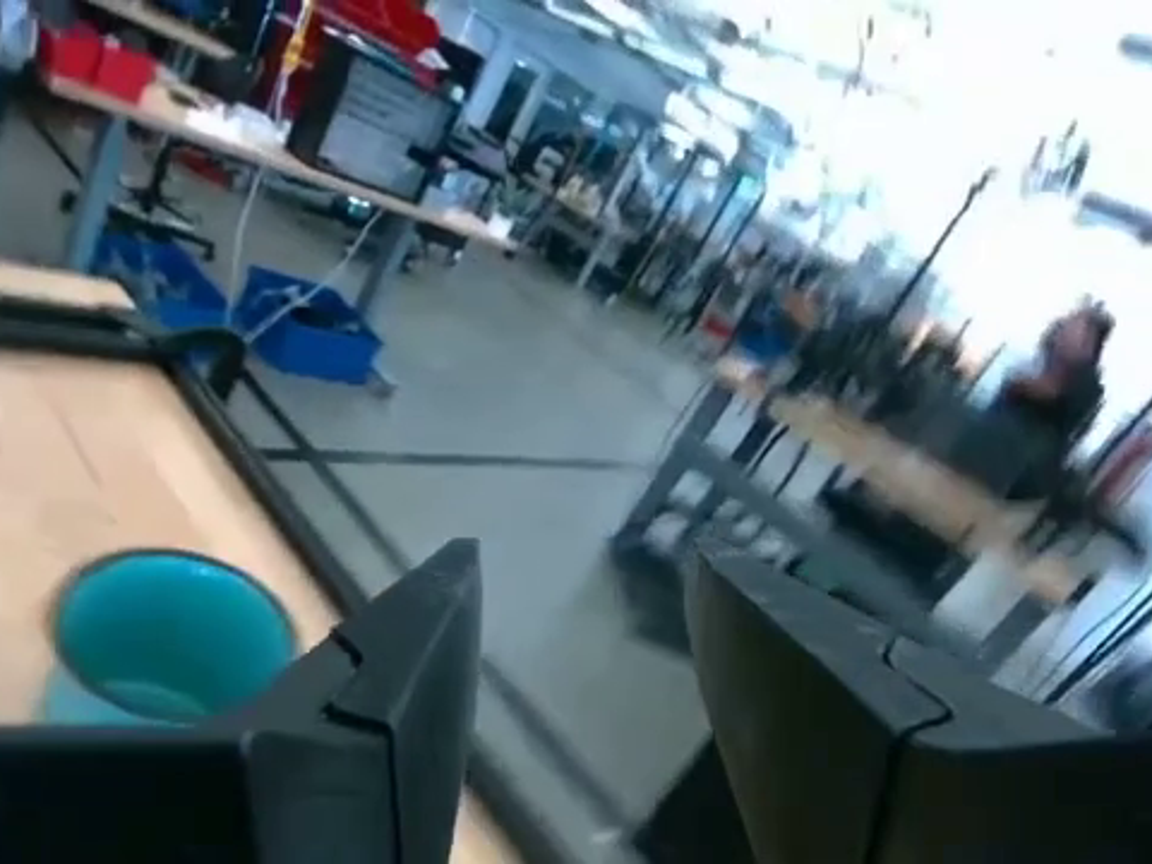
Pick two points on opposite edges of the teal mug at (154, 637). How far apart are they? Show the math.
Actual size ~ 10.7 cm
Endpoints: (51, 637), (294, 637)
Size in the image = 294 - 51 = 243 px
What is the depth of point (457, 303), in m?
4.829
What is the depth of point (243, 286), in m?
3.000
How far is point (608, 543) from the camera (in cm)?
294.3
